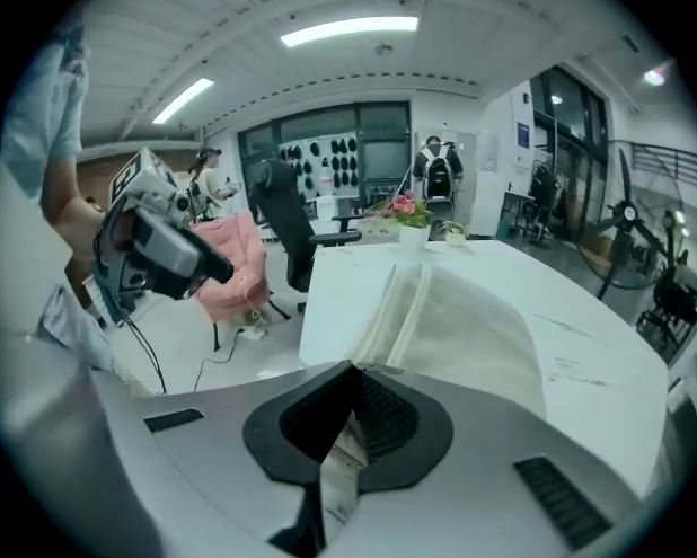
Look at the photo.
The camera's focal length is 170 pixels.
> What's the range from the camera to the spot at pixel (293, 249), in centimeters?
It's roughly 90.2 centimeters from the lens.
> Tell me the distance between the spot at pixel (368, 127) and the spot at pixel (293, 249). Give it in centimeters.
About 309.8 centimeters, straight-line.
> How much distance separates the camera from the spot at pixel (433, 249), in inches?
Depth: 17.9 inches.
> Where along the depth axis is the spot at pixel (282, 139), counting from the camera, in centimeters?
Close to 275.1 centimeters.
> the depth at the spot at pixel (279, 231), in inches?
Maybe 33.3 inches.
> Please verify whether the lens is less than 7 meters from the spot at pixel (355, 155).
yes
